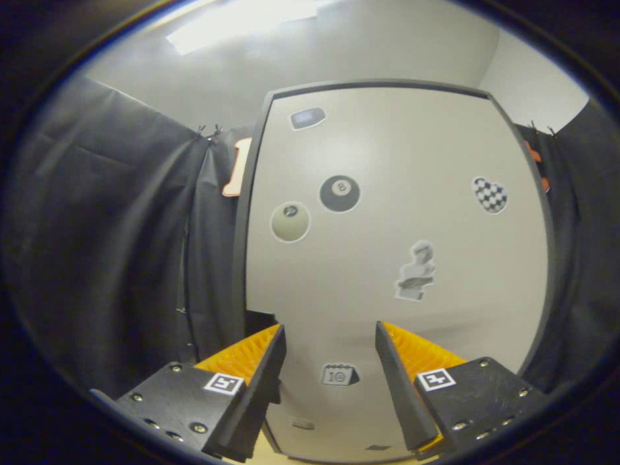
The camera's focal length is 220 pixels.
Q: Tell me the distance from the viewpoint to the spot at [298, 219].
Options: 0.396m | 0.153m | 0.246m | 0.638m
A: 0.246m
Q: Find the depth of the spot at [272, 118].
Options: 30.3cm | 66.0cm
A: 30.3cm
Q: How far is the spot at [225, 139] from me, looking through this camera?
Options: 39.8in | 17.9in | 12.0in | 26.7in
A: 39.8in
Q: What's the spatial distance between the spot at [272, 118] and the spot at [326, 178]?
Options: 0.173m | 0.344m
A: 0.173m
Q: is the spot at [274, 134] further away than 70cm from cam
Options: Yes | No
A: No
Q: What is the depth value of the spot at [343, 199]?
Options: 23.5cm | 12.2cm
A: 23.5cm
